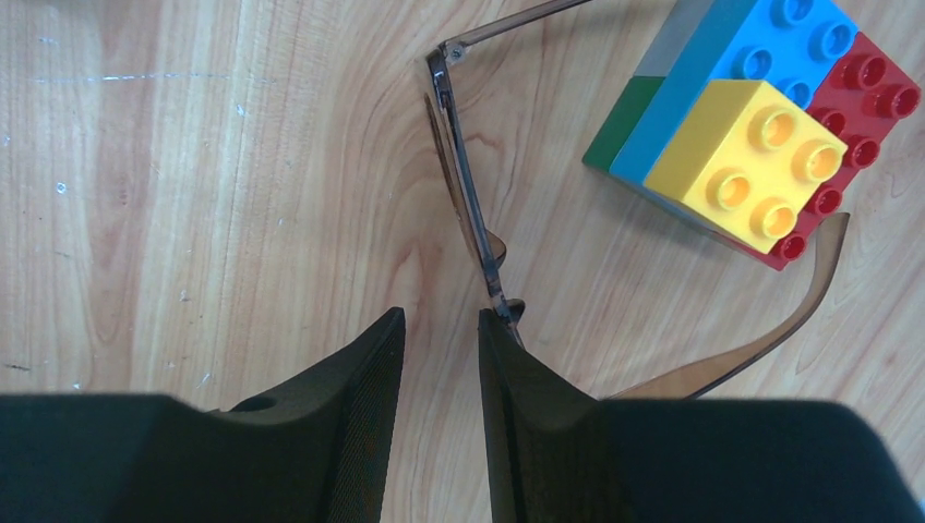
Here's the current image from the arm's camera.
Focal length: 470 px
Given the gripper's current pointing direction, how far ahead of the fingertips is the green block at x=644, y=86? Round it.
6 centimeters
Is the green block located at the right of the gripper, in this picture? (yes/no)
Yes
